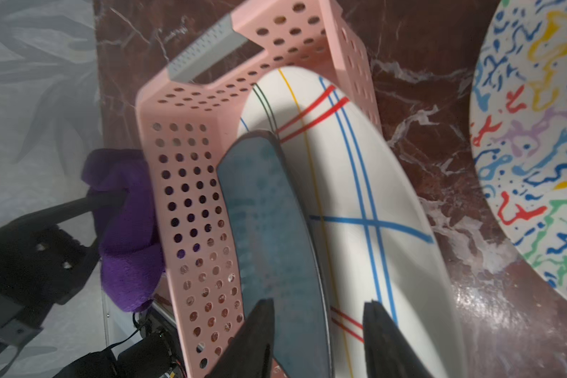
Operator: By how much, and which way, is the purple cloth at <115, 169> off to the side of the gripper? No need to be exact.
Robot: Left 18 cm.
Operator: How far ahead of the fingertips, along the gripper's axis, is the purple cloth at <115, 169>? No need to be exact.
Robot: 12 cm.
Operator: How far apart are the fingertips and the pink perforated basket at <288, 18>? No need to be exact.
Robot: 15 cm.
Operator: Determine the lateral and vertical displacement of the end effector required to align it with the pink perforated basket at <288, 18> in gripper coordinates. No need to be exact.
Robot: Left 2 cm and up 10 cm.
